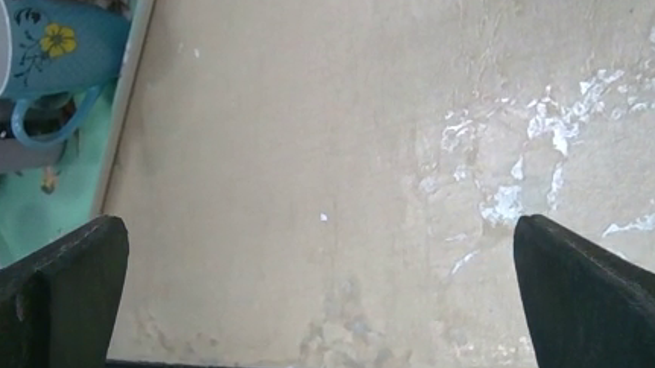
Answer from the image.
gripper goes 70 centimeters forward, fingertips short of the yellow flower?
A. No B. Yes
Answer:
A. No
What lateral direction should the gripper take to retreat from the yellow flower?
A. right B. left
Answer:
A. right
